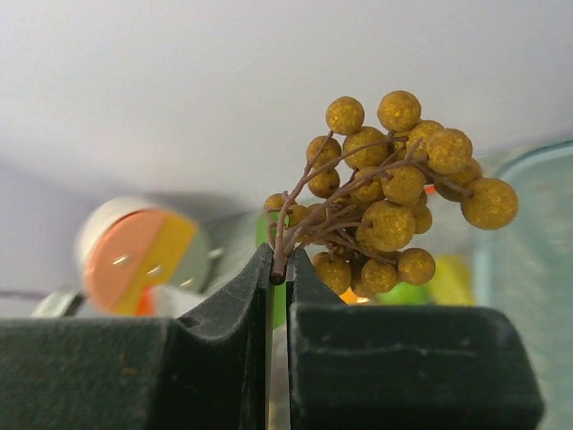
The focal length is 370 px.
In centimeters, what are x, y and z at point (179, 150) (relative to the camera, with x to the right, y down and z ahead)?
(-18.8, -11.4, 65.8)

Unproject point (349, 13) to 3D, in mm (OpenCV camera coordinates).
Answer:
(60, -194, 352)

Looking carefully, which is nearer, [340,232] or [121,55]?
[340,232]

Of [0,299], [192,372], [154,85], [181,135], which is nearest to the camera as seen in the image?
[192,372]

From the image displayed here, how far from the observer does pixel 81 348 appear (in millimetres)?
33

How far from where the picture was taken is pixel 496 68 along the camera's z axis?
0.375 meters

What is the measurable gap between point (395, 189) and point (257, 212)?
2.259 ft

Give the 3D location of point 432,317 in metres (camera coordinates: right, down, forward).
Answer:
(0.013, 0.009, 0.034)

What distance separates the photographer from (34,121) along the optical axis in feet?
2.164

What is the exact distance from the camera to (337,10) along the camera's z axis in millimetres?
352

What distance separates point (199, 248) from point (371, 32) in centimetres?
57.1

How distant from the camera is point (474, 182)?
161 mm

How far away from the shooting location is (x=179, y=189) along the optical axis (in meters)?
0.820

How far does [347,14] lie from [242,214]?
22.55 inches

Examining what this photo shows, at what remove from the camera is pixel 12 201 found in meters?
0.841

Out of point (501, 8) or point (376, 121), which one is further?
point (376, 121)

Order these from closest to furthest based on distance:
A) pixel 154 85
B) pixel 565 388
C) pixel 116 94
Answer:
1. pixel 565 388
2. pixel 154 85
3. pixel 116 94

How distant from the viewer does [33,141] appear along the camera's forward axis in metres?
0.730

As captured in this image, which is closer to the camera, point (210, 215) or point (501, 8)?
point (501, 8)

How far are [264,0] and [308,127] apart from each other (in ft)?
0.655

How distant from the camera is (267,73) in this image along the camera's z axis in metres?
0.448

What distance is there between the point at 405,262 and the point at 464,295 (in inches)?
11.09

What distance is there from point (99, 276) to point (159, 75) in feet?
1.280
